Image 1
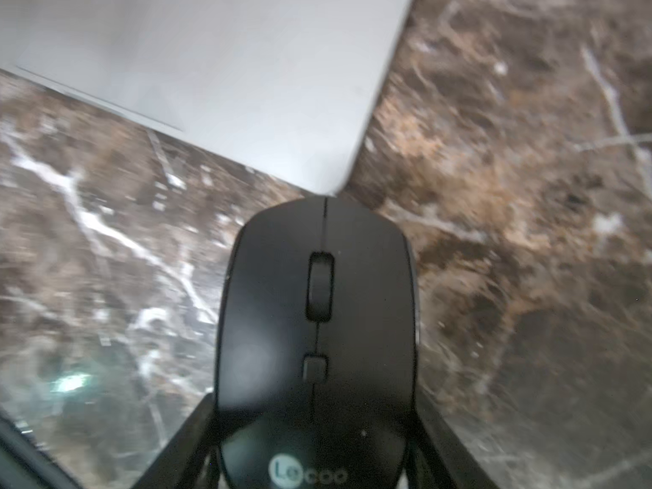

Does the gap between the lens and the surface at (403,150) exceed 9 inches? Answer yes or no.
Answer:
no
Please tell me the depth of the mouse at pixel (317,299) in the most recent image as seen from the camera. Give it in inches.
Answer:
3.0 inches
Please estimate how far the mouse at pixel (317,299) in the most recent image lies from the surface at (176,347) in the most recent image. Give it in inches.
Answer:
4.7 inches
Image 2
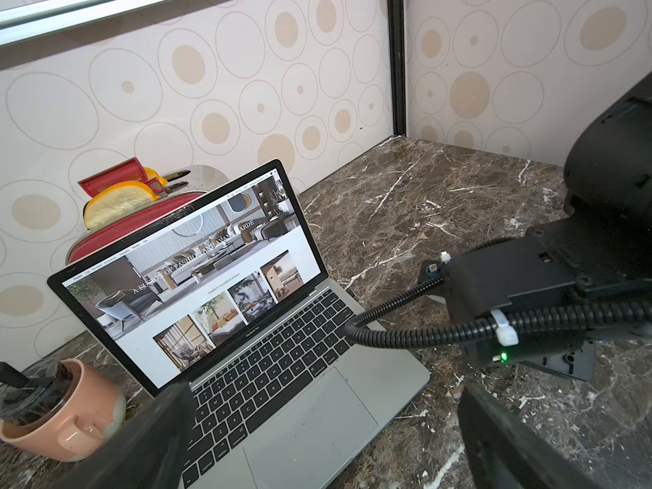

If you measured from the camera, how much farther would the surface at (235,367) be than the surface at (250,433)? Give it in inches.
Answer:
2.5 inches
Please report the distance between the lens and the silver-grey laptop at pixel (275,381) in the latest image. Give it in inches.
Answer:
14.2 inches
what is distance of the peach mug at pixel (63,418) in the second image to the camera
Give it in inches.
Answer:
11.7 inches
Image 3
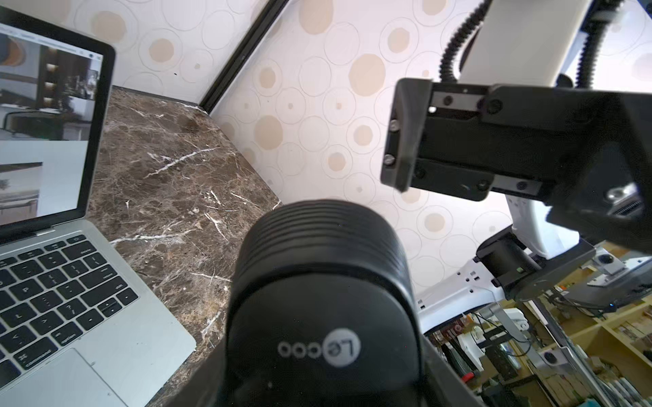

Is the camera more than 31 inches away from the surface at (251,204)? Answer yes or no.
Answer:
no
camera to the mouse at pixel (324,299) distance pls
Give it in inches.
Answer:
2.2 inches
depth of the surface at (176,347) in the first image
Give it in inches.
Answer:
6.1 inches
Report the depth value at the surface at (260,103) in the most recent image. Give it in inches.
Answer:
29.8 inches
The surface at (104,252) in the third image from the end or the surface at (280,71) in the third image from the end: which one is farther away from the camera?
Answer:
the surface at (104,252) in the third image from the end
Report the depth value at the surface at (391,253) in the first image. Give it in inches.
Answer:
3.1 inches
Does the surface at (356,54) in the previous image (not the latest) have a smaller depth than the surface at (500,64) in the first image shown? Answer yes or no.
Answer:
no
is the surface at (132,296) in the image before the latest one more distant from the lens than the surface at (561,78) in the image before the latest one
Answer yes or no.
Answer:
no
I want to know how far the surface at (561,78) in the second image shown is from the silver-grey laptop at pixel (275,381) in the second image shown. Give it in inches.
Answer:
29.2 inches
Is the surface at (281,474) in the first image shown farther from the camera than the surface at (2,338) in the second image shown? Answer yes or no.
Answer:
no
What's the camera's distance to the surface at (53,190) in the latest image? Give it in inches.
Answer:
9.6 inches
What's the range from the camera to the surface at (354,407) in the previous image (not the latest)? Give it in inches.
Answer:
12.5 inches
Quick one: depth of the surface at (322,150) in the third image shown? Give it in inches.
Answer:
29.2 inches
